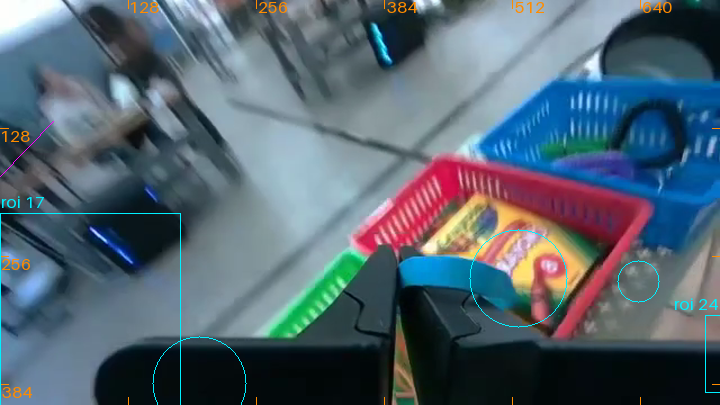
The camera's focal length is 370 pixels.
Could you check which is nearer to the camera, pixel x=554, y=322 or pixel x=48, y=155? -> Pixel x=554, y=322 is closer to the camera.
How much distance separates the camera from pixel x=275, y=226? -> Depth: 1.90 m.
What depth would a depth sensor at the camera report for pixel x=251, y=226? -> Close to 1.98 m.
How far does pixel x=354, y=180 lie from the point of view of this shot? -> Around 1.92 m.
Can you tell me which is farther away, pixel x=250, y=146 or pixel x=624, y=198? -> Pixel x=250, y=146, by depth.
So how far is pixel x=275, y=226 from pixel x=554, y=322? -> Somewhere around 1.79 m.
